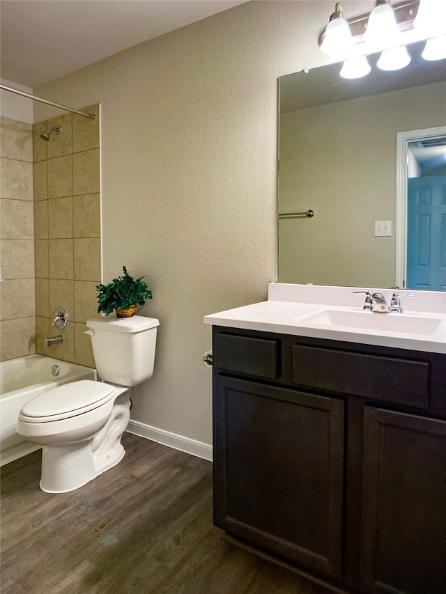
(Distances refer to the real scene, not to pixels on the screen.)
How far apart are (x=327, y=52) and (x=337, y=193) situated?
556 millimetres

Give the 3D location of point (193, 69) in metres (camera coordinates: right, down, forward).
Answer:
(-0.15, -1.18, 2.04)

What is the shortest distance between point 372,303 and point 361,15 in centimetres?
114

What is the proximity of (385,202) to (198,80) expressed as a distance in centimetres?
115

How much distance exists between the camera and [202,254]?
208 centimetres

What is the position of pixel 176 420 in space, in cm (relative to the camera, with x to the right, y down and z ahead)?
(-27, 71, 226)

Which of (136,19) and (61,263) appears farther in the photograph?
(61,263)

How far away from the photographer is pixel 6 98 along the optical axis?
2.71 metres

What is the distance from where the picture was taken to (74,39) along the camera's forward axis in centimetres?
218

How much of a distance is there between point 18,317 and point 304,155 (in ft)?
7.51

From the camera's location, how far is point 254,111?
1856 mm

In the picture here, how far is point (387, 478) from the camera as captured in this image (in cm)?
112

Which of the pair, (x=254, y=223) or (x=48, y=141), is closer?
(x=254, y=223)

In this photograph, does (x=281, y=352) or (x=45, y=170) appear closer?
(x=281, y=352)

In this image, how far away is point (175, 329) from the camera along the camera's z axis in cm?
222

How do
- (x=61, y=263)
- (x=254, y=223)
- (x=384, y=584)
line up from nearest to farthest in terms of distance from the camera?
1. (x=384, y=584)
2. (x=254, y=223)
3. (x=61, y=263)

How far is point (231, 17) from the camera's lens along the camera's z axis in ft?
6.19

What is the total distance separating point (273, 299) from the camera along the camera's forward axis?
1852 millimetres

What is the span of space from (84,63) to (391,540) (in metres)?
2.87

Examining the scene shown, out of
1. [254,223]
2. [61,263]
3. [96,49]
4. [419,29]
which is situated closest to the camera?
[419,29]

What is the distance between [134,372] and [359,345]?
4.45ft

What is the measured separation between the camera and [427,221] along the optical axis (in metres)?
1.51

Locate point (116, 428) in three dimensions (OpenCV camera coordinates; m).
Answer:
(-0.59, 0.73, 2.17)
